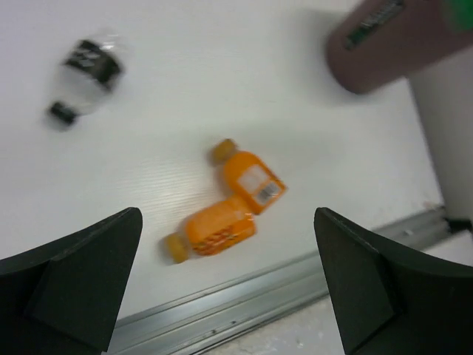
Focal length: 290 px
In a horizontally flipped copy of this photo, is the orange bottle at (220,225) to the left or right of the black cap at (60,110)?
Left
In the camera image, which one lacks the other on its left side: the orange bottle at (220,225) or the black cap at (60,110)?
The black cap
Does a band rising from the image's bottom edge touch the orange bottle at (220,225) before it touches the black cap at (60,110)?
Yes
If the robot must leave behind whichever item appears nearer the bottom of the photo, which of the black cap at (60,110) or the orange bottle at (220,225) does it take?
The black cap
